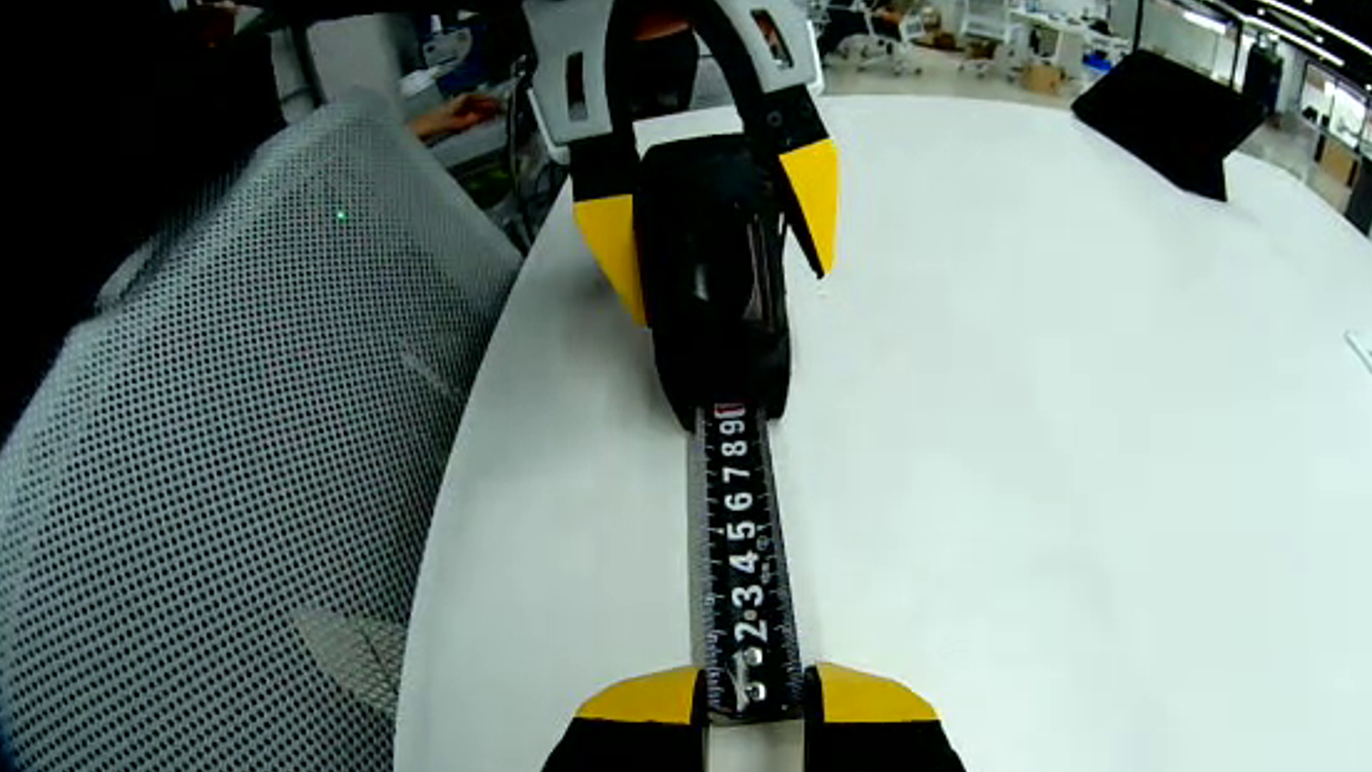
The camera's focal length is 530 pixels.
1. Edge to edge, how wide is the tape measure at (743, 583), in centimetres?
2.4
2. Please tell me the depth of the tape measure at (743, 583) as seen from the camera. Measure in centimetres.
13.0
